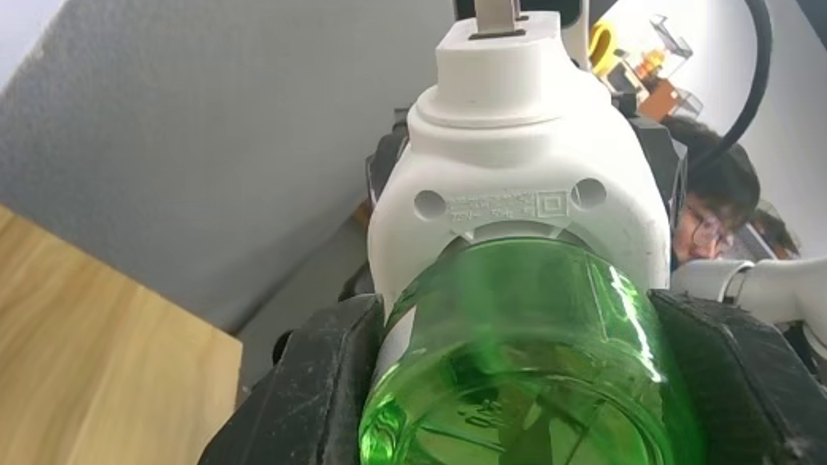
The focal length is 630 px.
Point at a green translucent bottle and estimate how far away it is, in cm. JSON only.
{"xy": [534, 448], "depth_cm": 7.8}
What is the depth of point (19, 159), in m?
0.618
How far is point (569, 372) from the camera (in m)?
0.072
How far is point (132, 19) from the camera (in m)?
0.578
